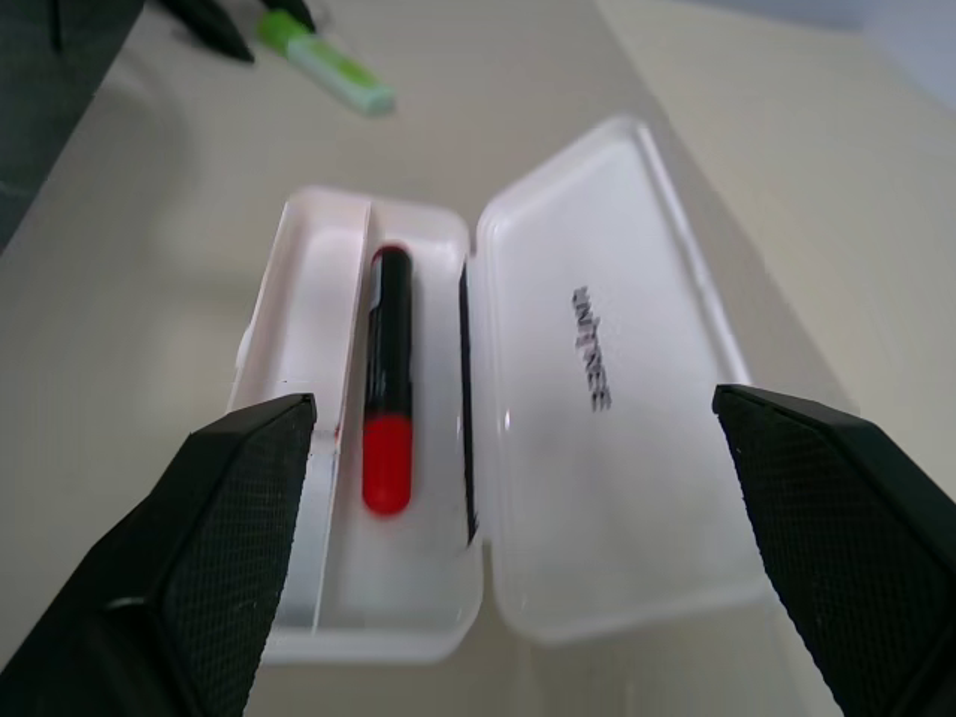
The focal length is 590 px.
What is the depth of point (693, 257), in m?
0.18
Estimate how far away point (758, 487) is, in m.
0.09
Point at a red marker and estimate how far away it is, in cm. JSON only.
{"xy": [389, 380], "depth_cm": 21.4}
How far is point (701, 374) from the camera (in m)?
0.16
